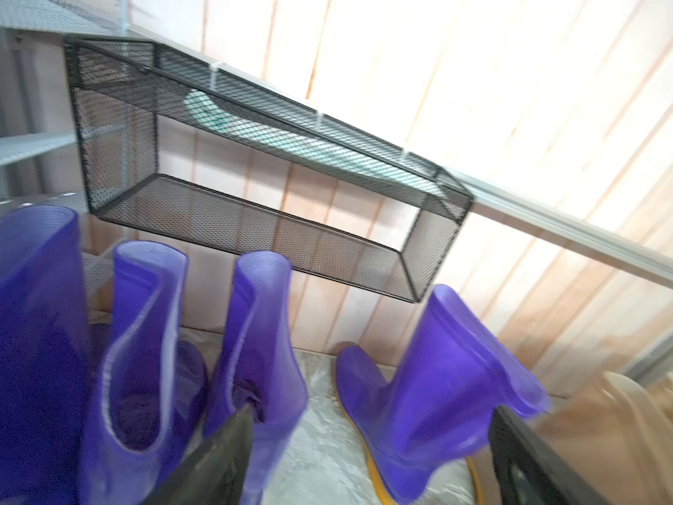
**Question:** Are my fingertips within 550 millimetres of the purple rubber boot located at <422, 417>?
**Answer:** yes

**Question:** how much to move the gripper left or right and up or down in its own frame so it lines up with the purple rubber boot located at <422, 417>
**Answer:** right: 59 millimetres, down: 215 millimetres

